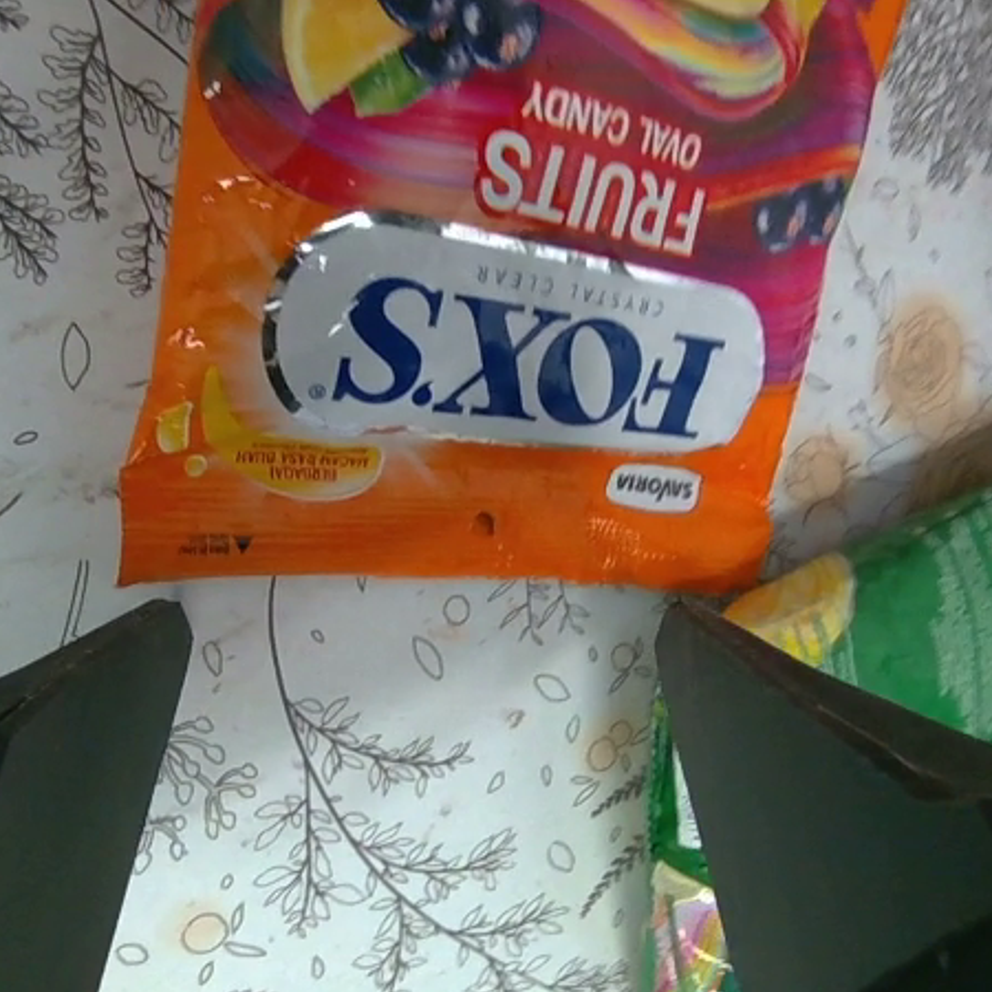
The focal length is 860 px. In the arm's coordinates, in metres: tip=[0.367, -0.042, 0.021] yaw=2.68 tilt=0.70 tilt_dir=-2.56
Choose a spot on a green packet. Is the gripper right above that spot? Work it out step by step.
Green packet: pixel (986, 616)
Spot straight below the gripper: (382, 588)
Gap right in the picture ≈ 0.135 m
Gap up in the picture ≈ -0.015 m
Picture right, in the arm's axes = (cos(yaw), sin(yaw)) = (cos(2.68), sin(2.68)) = (-0.895, 0.445)
Picture up, in the arm's axes = (-sin(yaw), cos(yaw)) = (-0.445, -0.895)
Move = gap right · picture right + gap up · picture up = 0.135 · (-0.895, 0.445) + (-0.015) · (-0.445, -0.895) = (-0.114, 0.074) m
Goal = tip + move = (0.367, -0.042) + (-0.114, 0.074) = (0.253, 0.032) m
Distance to move = √((-0.114)² + 0.074²) = 0.136 m
Lined up (within 0.02 m)? 0.136 ≥ 0.02, so no
